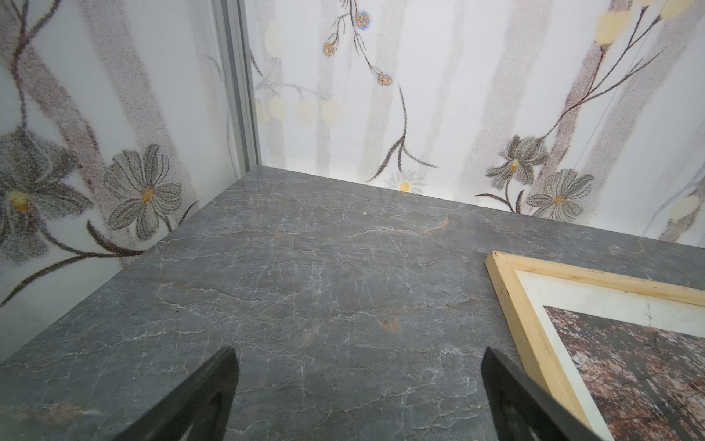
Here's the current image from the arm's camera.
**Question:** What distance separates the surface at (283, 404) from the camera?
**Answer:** 7.0 in.

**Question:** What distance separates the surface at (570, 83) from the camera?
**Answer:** 14.9 in.

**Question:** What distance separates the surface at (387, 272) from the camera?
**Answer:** 11.5 in.

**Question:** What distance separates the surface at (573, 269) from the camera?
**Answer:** 12.0 in.

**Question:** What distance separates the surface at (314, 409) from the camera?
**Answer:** 7.0 in.

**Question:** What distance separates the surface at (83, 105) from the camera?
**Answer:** 9.2 in.

